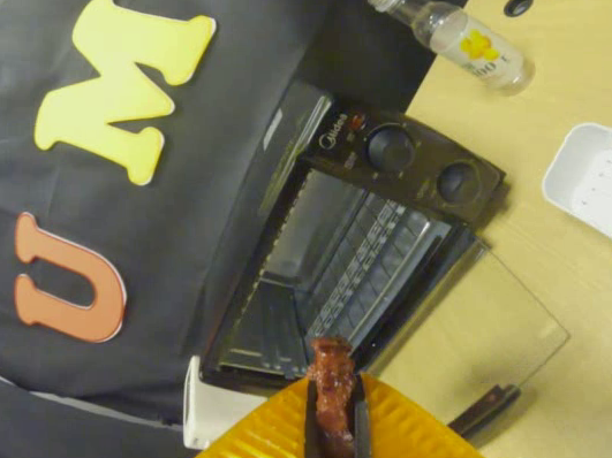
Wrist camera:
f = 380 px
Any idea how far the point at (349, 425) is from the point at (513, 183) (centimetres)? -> 30.9 centimeters.
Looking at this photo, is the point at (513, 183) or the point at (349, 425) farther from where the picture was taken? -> The point at (513, 183).
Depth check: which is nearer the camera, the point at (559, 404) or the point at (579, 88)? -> The point at (559, 404).
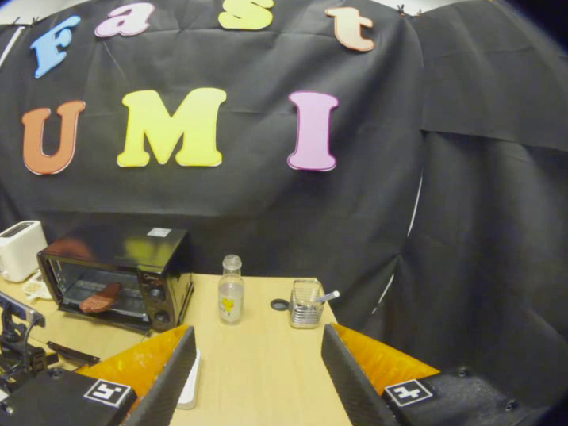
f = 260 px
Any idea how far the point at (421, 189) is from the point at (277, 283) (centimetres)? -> 66.9 centimeters.
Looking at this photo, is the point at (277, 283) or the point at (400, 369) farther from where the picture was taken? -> The point at (277, 283).
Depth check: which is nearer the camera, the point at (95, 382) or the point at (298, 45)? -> The point at (95, 382).
